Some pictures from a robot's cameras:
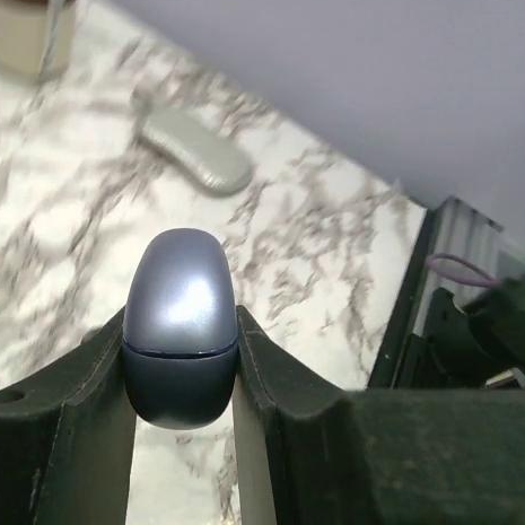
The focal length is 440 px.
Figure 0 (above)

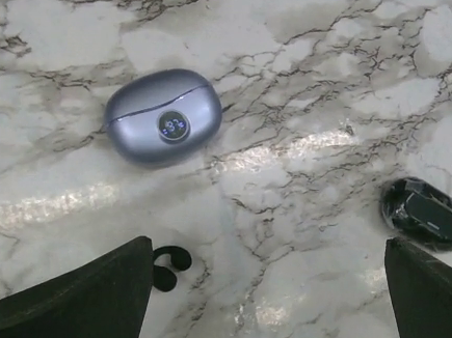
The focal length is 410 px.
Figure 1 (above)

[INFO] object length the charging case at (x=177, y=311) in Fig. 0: 6 cm
